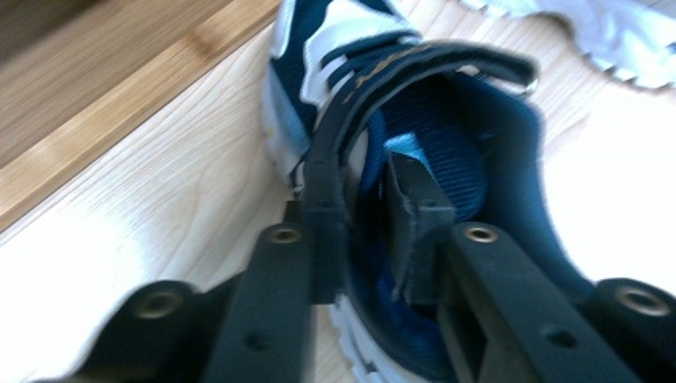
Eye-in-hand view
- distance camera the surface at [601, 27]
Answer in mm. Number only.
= 207
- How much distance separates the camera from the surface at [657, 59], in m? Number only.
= 0.204
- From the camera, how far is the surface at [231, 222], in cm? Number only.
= 18.0
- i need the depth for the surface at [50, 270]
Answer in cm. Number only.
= 16.6
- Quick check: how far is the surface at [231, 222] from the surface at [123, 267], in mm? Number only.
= 56
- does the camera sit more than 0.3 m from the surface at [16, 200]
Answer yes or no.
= No.
